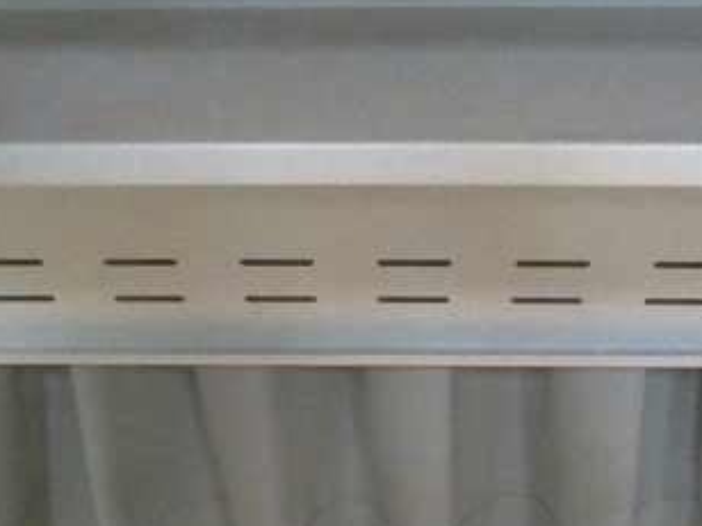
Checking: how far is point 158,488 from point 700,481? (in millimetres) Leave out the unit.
457
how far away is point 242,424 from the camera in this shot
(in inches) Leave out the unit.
27.9
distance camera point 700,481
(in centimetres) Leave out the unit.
74.5
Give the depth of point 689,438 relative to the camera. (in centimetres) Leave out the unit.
74.6
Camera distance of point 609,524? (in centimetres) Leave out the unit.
72.0
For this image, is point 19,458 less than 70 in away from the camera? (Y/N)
Y
